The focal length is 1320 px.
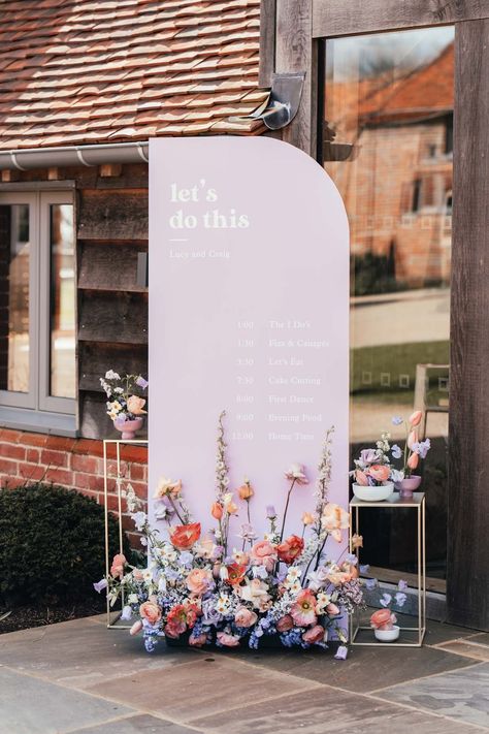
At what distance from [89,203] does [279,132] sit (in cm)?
146

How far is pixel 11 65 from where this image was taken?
829 cm

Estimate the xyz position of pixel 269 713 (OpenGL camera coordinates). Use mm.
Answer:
(95, -1303, -4957)

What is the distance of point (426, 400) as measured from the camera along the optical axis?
22.9ft

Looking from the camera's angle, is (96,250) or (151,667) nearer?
(151,667)

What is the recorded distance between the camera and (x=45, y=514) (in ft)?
22.1

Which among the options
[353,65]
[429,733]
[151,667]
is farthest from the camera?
[353,65]

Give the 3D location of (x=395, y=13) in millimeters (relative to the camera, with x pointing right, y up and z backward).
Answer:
(723, 1687, -6309)

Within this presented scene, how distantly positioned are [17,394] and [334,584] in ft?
11.0

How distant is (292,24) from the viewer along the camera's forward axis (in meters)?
6.65

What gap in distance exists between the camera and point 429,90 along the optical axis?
6.83 metres

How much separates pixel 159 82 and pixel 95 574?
2.73m

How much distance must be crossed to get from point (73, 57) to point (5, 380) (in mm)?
2103

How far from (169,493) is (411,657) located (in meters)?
1.28

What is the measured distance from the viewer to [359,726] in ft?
15.7

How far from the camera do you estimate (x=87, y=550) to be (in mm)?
6629

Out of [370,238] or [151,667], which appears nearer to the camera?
[151,667]

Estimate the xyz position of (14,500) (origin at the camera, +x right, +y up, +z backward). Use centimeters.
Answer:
(-120, -69, -688)

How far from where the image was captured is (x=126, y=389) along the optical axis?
7238mm

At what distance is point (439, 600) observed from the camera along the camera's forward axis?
6371 mm

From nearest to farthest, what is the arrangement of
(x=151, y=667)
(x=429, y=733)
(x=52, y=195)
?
(x=429, y=733)
(x=151, y=667)
(x=52, y=195)

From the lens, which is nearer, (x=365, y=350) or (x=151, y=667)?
(x=151, y=667)

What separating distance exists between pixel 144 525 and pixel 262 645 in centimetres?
75
